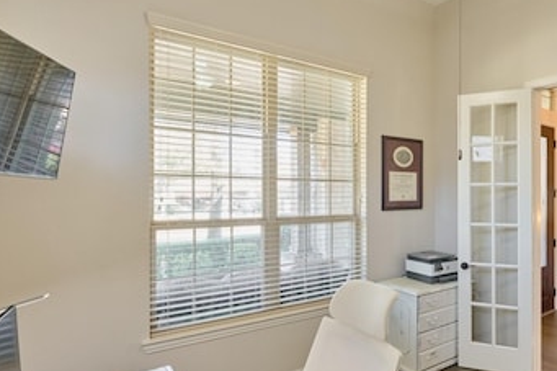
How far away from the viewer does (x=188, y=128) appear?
2.59 meters

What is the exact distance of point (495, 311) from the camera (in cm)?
282

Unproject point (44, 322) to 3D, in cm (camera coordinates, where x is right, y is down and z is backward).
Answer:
(-116, 72, -223)

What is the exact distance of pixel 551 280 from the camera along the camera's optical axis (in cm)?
408

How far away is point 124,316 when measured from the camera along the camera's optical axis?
2392mm

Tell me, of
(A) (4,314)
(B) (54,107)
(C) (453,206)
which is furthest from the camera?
(C) (453,206)

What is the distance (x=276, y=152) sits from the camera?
2852 millimetres

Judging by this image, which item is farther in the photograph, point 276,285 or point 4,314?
point 276,285

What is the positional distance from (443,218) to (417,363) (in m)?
1.39

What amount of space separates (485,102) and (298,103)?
1.55 metres

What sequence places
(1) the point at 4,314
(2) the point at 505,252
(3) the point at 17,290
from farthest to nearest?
1. (2) the point at 505,252
2. (3) the point at 17,290
3. (1) the point at 4,314

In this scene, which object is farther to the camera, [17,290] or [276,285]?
[276,285]

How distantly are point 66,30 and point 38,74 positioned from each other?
824 mm

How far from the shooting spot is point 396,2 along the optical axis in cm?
342

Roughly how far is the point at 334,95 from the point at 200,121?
1124 mm

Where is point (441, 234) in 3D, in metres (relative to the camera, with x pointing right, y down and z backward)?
(1.64, 0.49, -3.50)

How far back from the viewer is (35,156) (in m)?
1.75

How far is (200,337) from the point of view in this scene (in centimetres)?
257

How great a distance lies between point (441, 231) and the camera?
3501 millimetres

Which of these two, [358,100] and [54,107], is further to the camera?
[358,100]

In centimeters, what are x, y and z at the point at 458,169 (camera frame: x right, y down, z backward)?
(161, -14, -312)

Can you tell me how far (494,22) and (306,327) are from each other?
303 centimetres

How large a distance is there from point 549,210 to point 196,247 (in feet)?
13.3
